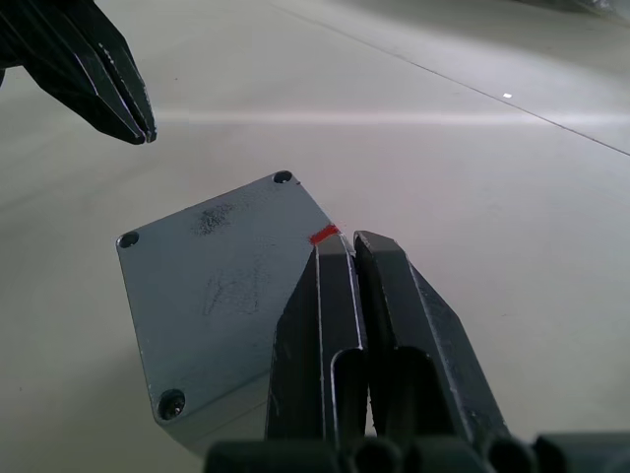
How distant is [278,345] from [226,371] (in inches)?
1.45

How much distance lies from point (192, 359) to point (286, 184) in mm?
73

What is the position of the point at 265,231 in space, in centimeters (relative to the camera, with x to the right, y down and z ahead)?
(-1.6, -0.1, 12.8)

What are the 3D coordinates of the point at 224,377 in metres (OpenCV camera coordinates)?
(-0.023, 0.036, 0.096)

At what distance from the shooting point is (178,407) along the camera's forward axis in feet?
0.306

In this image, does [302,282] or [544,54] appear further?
[544,54]

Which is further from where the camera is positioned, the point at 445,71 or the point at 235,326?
the point at 445,71

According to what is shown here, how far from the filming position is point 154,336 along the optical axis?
0.344ft

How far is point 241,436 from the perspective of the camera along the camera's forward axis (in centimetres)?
10.9

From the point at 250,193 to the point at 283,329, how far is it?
0.268 feet

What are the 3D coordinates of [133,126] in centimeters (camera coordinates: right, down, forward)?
(-7.6, -4.4, 15.9)

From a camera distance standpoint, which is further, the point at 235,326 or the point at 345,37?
the point at 345,37

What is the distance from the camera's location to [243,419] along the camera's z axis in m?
0.103

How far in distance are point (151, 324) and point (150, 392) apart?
0.019 meters

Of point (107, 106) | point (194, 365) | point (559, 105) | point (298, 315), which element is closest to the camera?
point (298, 315)

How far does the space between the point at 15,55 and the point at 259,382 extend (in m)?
0.162

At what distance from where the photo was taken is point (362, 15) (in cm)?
40.4

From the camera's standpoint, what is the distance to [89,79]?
0.152 meters

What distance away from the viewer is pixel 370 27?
38.3cm

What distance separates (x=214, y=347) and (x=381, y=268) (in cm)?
5.2

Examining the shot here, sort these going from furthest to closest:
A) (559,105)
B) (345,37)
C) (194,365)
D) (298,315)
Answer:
1. (345,37)
2. (559,105)
3. (194,365)
4. (298,315)

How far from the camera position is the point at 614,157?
0.223m

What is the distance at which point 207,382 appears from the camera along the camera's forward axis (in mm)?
95
